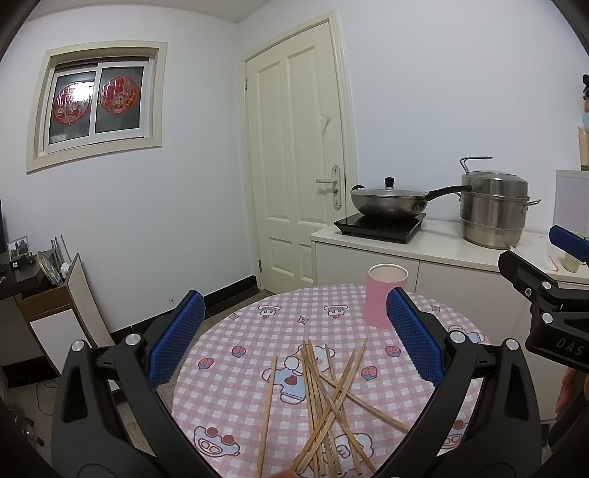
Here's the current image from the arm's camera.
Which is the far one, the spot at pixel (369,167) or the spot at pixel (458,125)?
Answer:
the spot at pixel (369,167)
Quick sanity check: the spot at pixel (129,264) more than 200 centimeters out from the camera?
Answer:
no
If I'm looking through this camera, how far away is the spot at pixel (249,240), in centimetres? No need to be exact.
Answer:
188 centimeters
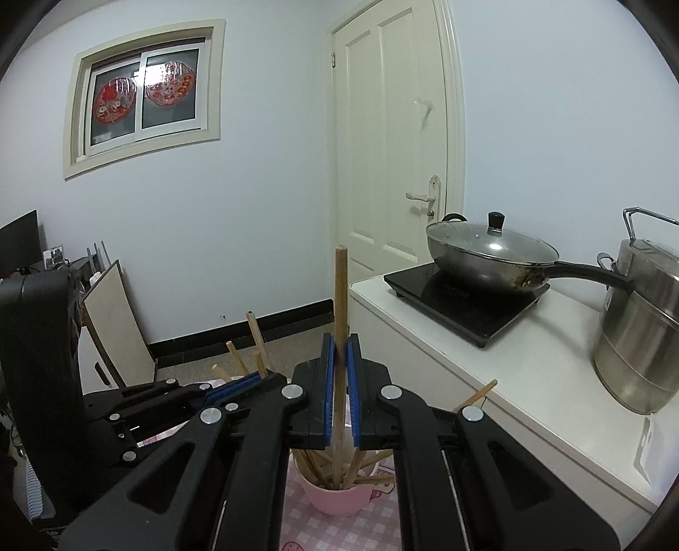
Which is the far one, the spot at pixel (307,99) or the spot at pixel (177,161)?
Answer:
the spot at pixel (307,99)
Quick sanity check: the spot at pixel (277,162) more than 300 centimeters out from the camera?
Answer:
no
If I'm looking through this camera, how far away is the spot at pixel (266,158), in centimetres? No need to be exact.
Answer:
135 centimeters
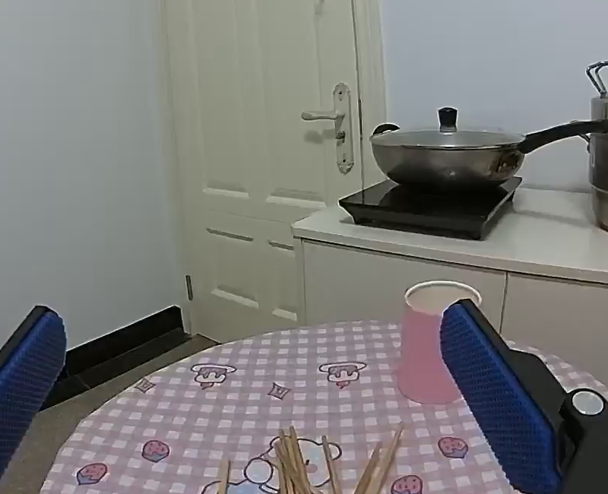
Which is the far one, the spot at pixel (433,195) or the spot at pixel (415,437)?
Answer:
the spot at pixel (433,195)
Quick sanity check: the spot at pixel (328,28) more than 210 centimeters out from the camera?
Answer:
no
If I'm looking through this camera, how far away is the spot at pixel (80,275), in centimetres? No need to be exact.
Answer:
159 centimeters
